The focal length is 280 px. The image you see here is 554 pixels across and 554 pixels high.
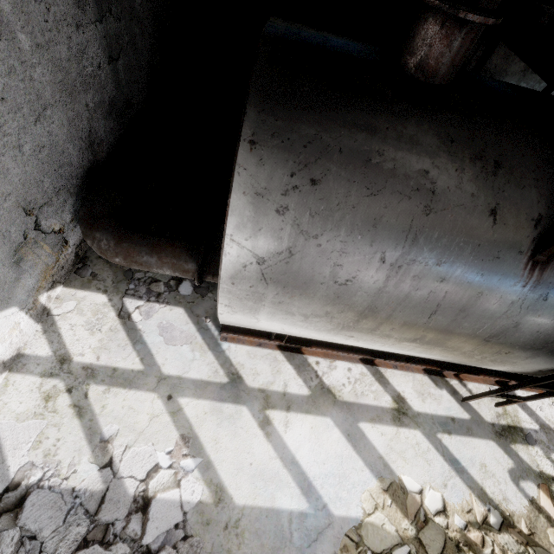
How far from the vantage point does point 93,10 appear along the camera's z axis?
414 cm

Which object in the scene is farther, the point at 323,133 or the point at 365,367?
the point at 365,367

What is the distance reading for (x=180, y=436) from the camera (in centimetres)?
377

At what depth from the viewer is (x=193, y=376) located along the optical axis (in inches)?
166

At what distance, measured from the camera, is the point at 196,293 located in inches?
196

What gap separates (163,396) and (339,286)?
3.13m

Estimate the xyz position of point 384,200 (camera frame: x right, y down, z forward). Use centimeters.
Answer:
(86, -61, 220)

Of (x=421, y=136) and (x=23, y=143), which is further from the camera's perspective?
(x=23, y=143)

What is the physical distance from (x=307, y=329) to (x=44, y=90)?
4.49 meters

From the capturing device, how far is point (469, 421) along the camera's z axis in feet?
15.2

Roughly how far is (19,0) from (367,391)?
22.1 feet

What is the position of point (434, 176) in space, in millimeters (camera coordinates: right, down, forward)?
(1256, -806, 2215)

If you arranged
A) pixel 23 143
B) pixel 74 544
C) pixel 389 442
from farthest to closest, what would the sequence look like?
pixel 389 442, pixel 23 143, pixel 74 544

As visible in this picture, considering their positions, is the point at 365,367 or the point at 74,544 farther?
the point at 365,367

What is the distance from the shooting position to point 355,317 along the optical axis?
9.11 feet

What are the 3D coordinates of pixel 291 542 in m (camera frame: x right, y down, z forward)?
(0.17, 3.25, 3.39)

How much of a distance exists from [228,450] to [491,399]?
4.61 m

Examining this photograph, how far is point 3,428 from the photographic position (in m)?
3.47

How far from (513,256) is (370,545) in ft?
12.6

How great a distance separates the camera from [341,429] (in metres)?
4.20

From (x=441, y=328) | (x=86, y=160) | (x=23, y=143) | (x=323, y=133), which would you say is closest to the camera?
(x=323, y=133)

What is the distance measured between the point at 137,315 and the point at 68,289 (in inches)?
48.4

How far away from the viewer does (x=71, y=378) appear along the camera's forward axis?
3.91m
